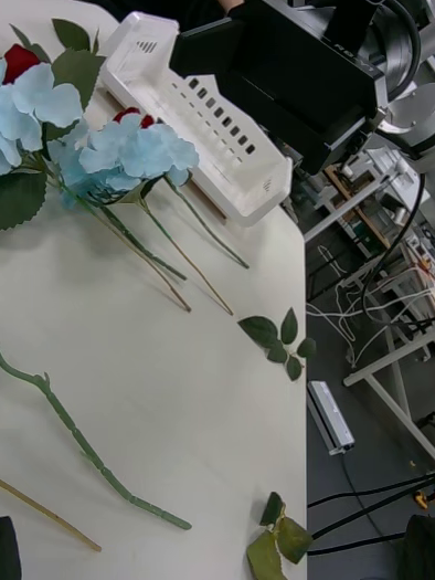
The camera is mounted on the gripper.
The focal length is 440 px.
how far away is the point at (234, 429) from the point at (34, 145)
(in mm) I'd say 326 mm.
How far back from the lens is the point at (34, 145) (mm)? Roughly 345 mm from the viewpoint.
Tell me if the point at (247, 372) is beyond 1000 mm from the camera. nope
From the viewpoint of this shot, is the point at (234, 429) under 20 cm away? nope
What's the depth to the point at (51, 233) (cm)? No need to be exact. Close to 42 cm.
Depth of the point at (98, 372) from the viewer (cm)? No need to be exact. That's 36 cm.
